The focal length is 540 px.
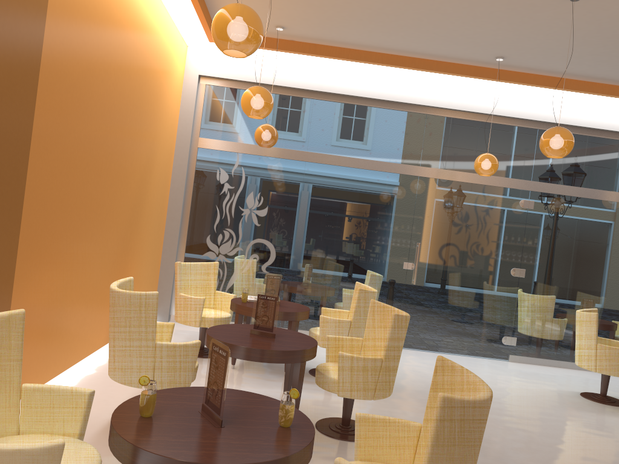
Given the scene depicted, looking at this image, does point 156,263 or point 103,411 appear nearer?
point 103,411

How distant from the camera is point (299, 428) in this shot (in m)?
2.35

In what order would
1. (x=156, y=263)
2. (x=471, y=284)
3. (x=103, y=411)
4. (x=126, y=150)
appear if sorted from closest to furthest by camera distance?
(x=103, y=411) → (x=126, y=150) → (x=156, y=263) → (x=471, y=284)

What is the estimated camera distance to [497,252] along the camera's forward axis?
7.76 meters

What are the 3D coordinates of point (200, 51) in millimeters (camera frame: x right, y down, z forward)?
(-1526, -2523, 7496)

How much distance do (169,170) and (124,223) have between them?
1858 millimetres

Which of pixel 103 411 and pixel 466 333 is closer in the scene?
pixel 103 411

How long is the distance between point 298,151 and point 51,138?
4.24 m

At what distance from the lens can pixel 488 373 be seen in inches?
270

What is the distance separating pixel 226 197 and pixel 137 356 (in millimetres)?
4255

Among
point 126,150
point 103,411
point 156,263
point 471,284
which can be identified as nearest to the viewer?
point 103,411

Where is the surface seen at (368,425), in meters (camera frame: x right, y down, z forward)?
(0.29, 0.95, 2.63)

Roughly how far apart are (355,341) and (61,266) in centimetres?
246

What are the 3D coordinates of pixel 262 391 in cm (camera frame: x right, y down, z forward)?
(-43, 148, 497)

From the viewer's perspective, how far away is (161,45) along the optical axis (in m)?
6.18

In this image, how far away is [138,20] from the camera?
17.3 ft

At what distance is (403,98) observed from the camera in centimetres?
760

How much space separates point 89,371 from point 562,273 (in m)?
6.42

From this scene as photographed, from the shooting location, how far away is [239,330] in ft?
14.1

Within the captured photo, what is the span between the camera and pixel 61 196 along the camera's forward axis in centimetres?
404

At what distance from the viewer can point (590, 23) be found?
5.48 meters

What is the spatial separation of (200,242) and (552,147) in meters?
4.74

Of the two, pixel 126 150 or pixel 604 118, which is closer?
pixel 126 150
